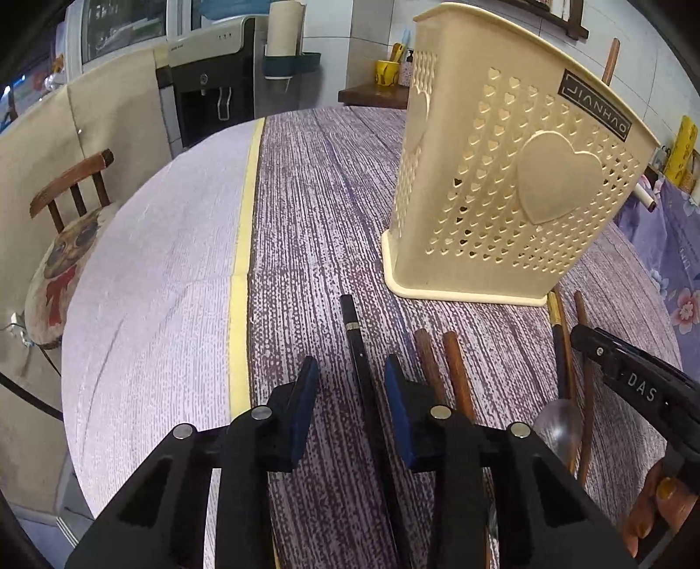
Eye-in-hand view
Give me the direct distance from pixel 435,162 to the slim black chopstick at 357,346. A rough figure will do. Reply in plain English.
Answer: Just about 4 in.
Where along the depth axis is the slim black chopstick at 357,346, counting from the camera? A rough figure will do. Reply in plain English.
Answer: It's roughly 5 in from the lens.
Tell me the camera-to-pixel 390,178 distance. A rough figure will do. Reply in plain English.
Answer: I'd say 10 in.
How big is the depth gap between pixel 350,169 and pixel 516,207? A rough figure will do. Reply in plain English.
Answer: Just about 6 in.
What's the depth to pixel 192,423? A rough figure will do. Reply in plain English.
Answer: Depth: 4 in.
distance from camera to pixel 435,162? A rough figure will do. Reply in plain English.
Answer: It's roughly 4 in from the lens.
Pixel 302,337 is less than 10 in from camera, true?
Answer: Yep.
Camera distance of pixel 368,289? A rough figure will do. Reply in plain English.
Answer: 6 in, roughly.
